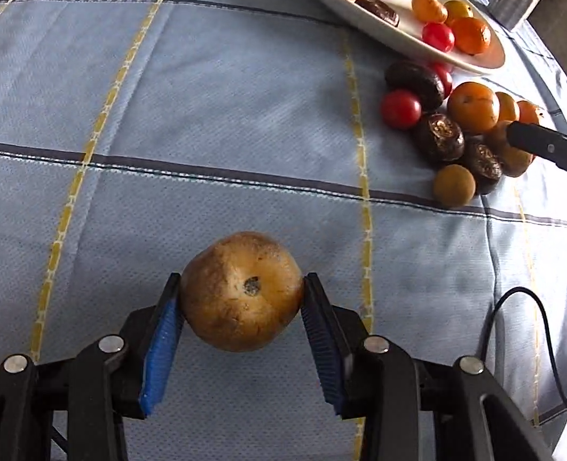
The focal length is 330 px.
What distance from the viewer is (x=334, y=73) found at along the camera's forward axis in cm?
21.7

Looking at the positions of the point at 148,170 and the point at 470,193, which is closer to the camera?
the point at 148,170

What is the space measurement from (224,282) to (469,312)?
15.7 cm

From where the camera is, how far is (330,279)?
0.163 m

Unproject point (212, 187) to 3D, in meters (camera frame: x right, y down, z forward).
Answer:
(-0.036, -0.022, 0.165)

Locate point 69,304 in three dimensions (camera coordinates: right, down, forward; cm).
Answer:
(-9.7, 3.7, 12.6)

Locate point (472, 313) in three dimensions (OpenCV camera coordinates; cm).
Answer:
(11.9, 5.3, 17.7)

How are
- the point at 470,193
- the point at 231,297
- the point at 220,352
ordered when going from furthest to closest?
the point at 470,193
the point at 220,352
the point at 231,297

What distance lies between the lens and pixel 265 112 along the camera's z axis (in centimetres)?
19.0

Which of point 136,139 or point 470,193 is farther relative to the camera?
point 470,193

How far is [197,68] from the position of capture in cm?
19.0

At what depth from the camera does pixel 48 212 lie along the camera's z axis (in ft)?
0.447

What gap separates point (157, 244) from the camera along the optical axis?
0.147 m

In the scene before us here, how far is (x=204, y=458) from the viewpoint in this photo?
11.9cm

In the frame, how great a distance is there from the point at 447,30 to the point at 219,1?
8.06 inches

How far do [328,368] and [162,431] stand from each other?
0.089 meters

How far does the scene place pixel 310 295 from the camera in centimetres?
11.1

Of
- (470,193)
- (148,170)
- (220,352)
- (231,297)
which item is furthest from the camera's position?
(470,193)

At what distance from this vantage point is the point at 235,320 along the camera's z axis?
4.01 inches

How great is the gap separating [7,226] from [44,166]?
4.0 cm

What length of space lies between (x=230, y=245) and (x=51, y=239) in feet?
0.320

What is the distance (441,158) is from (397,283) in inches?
3.49

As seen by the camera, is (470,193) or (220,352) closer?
(220,352)
